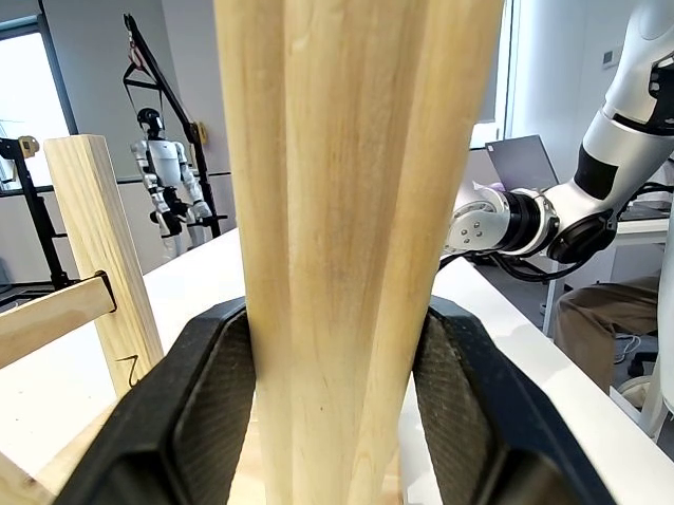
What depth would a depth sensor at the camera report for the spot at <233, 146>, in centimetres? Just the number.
6.3
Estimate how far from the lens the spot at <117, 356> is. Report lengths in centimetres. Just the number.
23.1
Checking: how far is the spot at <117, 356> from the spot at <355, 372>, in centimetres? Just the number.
22.9
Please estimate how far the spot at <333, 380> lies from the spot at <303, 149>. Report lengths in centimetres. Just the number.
5.6
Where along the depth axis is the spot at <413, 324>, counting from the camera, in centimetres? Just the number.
7.3
